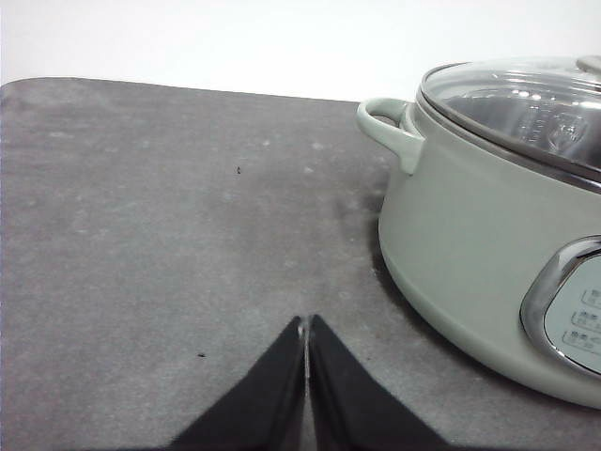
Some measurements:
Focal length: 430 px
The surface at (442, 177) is four inches above the table.
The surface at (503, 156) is five inches above the table.
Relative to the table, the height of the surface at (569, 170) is six inches.
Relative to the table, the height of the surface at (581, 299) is four inches.
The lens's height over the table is eight inches.
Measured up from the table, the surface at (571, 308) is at three inches.
